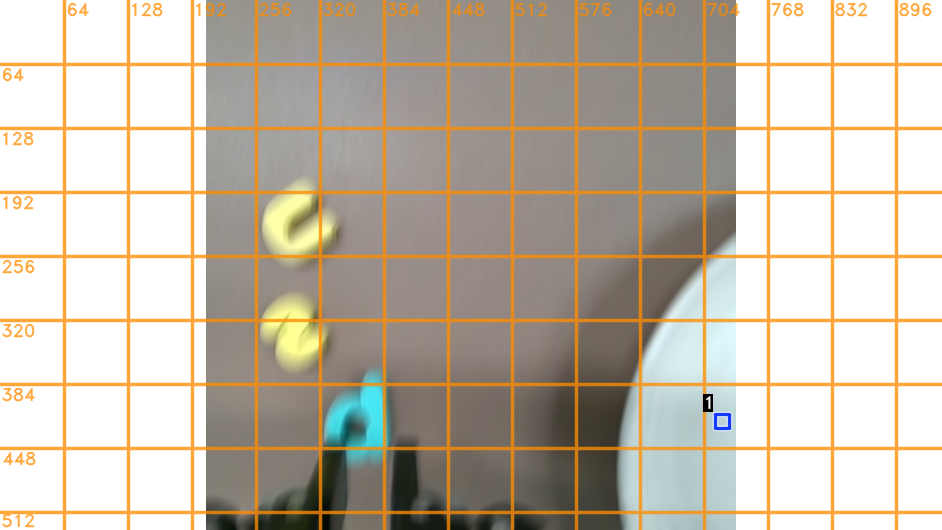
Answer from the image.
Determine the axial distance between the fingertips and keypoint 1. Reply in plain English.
The fingertips would draw even with keypoint 1 after a forward move of 1.5 centimeters.
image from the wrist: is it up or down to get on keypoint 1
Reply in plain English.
To point straight at keypoint 1, the robot's hand shifts in its camera picture up.
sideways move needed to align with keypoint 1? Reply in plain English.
Seen from the wrist camera, keypoint 1 is offset from the fingertips by 13.1 centimeters right.
